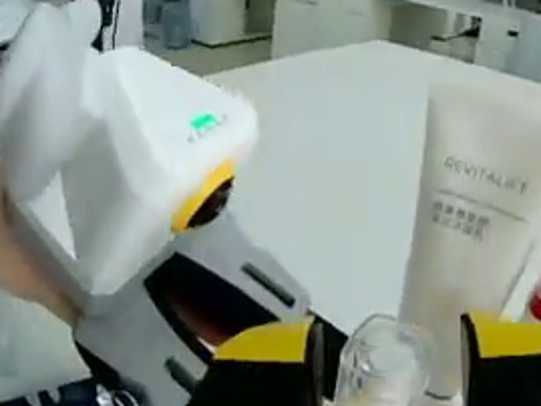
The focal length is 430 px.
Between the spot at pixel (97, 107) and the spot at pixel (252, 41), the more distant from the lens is the spot at pixel (252, 41).
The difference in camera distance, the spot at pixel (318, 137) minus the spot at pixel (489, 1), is -231.6 cm.
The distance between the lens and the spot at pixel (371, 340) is 12.8 cm.
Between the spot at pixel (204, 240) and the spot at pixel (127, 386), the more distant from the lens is the spot at pixel (204, 240).
